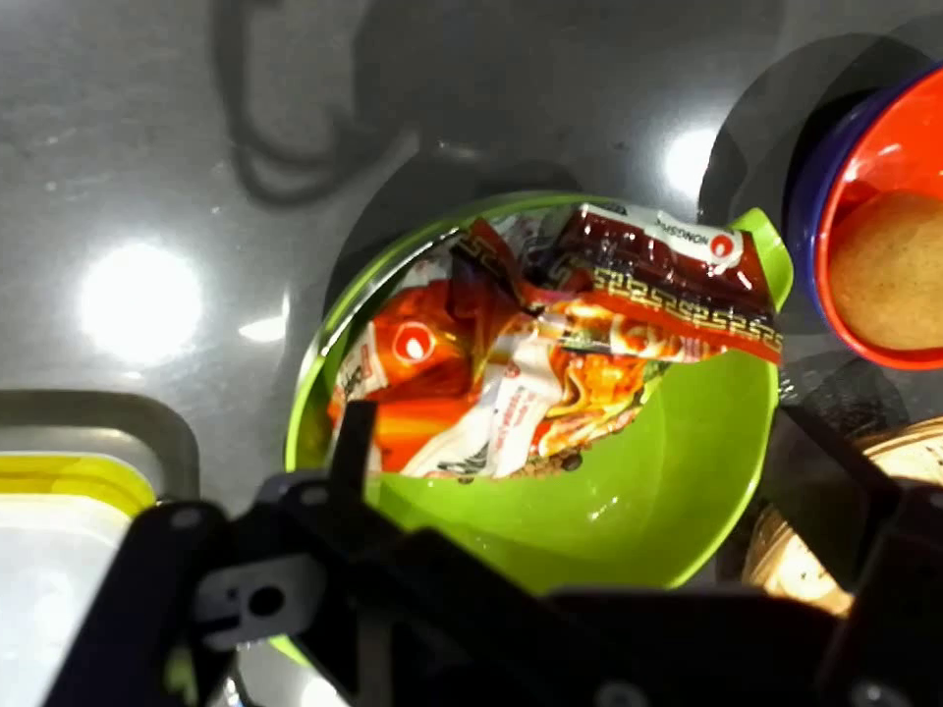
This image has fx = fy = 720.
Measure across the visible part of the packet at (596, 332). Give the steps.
Physical size ~ 13.9 cm
Edges: (337, 377), (770, 303)
Size in pixels = sqrt((770 - 337)**2 + (377 - 303)**2) = 439 px
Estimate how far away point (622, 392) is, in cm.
22.7
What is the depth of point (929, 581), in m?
0.09
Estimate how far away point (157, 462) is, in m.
0.33
